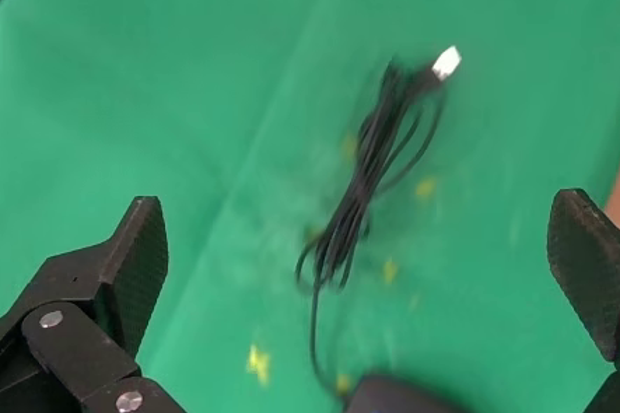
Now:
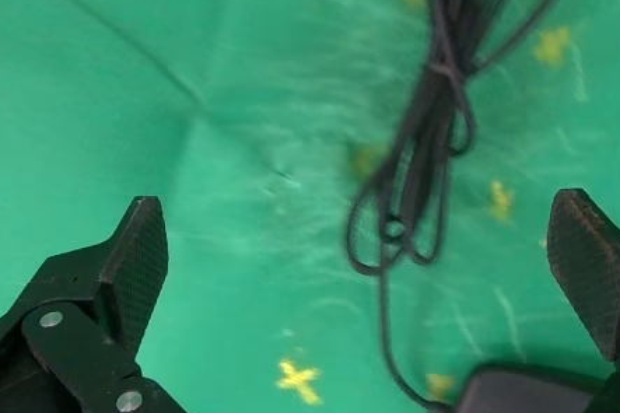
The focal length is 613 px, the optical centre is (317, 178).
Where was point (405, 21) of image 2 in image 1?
[343, 161]
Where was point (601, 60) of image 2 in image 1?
[451, 200]
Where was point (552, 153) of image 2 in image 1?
[420, 248]
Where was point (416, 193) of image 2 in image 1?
[337, 250]
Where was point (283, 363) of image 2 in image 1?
[251, 351]
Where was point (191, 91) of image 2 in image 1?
[226, 184]
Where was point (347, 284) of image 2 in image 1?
[294, 307]
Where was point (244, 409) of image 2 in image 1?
[223, 376]
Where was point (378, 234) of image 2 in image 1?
[315, 278]
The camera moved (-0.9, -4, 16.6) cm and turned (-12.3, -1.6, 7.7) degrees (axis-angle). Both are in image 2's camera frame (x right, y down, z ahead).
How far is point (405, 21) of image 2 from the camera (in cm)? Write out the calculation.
Match in image 1: (343, 161)
Lens distortion: small
Without the rotation = (343, 161) rotated by (12.3, 1.6, -7.7) degrees = (350, 22)
Parallax in x = 350 - 405 = -55 px
Pixels from centre = 350 - 317 = 33 px
Depth = (focal length × move right - pixels from centre × move ahead) / parallax = (613 × (-0.9) - 33 × 16.6) / (-55) = (-551.7 - 547.8) / (-55) = -1099.5 / (-55) = 20.0 cm
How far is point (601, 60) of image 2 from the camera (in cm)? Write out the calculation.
Match in image 1: (451, 200)
Lens distortion: small
Without the rotation = (451, 200) rotated by (12.3, 1.6, -7.7) degrees = (465, 47)
Parallax in x = 465 - 601 = -136 px
Pixels from centre = 465 - 317 = 148 px
Depth = (focal length × move right - pixels from centre × move ahead) / parallax = (613 × (-0.9) - 148 × 16.6) / (-136) = (-551.7 - 2456.8) / (-136) = -3008.5 / (-136) = 22.1 cm
